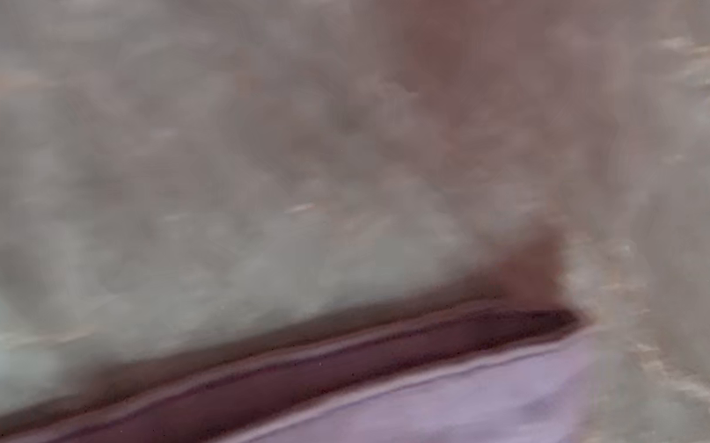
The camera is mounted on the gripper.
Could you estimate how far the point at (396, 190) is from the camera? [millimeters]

That's 144mm.

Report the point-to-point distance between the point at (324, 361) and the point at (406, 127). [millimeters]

I get 55mm.

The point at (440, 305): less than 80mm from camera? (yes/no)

No

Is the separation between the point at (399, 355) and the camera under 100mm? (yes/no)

No

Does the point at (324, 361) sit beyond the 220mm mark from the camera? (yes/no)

No

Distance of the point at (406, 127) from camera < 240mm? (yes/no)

Yes

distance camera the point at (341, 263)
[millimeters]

Around 142mm.

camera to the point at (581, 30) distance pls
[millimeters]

156mm.

